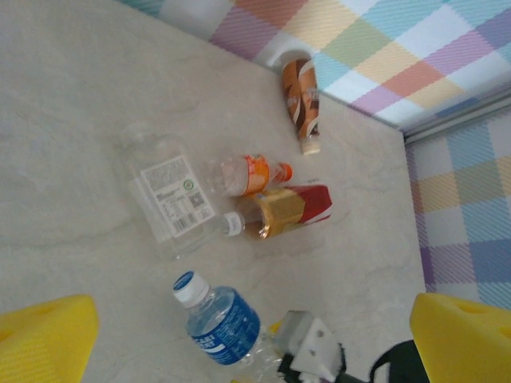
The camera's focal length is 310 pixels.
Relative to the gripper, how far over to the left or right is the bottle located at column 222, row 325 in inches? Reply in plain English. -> The lateral offset of the bottle located at column 222, row 325 from the gripper fingertips is 1.1 inches to the left.
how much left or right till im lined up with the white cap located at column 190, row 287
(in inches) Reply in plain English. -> Compared with the fingertips, the white cap located at column 190, row 287 sits off to the side by 2.3 inches to the left.
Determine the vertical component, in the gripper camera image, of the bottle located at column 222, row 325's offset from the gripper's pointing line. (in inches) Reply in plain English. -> According to the wrist camera, the bottle located at column 222, row 325 sits relative to the claw's center line at 6.5 inches down.
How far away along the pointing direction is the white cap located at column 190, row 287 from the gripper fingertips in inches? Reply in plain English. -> The remaining forward travel before the fingers are even with the white cap located at column 190, row 287 is 6.4 inches.
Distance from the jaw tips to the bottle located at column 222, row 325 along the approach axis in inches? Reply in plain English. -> Ignoring sideways offset, the bottle located at column 222, row 325 is ahead of the fingertips along the tool axis by 5.5 inches.
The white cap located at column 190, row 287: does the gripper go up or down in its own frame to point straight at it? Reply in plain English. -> In gripper coordinates, pointing straight at the white cap located at column 190, row 287 requires the gripper to move down.
